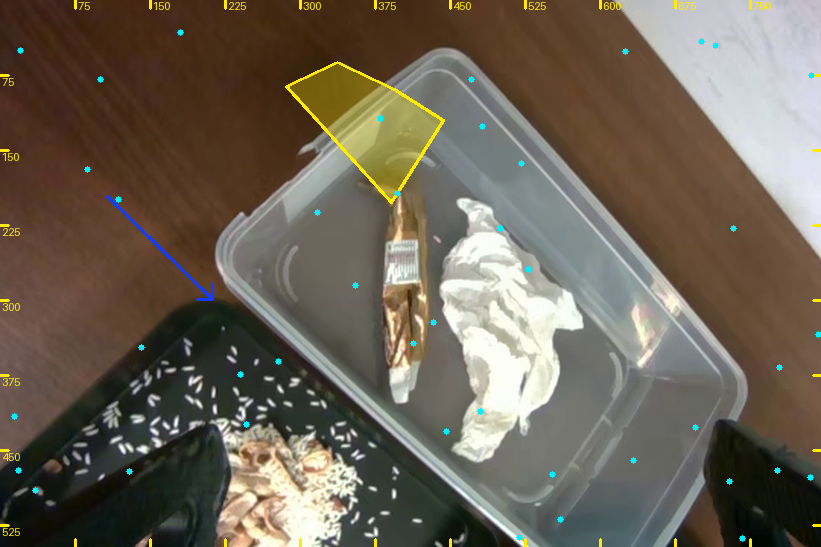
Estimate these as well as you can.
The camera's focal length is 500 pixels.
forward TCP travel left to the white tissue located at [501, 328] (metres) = 0.23
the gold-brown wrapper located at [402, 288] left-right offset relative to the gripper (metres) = 0.05 to the left
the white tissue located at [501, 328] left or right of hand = right
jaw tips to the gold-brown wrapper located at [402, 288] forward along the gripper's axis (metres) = 0.23
